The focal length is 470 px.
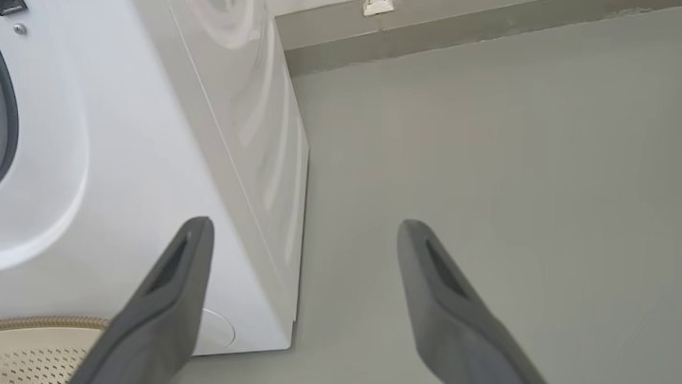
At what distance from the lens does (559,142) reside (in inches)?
29.39

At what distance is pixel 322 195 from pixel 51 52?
495mm

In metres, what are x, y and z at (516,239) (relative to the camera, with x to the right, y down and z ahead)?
(0.220, 0.059, 0.627)

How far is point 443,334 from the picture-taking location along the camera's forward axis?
0.084m

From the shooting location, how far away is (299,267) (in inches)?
25.82

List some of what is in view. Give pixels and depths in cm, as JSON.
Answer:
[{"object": "raised grey ledge", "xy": [539, 1], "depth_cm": 98.6}]

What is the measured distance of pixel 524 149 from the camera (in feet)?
2.469

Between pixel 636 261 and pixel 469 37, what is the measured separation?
62.5cm

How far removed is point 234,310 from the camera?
1.616ft

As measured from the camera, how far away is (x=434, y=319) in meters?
0.086

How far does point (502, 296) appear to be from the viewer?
1.868 ft

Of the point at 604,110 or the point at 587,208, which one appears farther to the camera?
the point at 604,110

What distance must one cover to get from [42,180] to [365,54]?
78.8 centimetres

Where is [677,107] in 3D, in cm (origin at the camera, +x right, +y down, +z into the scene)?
(51.4, -13.1, 75.7)

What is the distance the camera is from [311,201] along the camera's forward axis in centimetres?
75.4

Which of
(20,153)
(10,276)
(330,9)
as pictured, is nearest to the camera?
(20,153)

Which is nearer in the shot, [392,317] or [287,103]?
[392,317]

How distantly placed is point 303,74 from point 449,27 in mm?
336
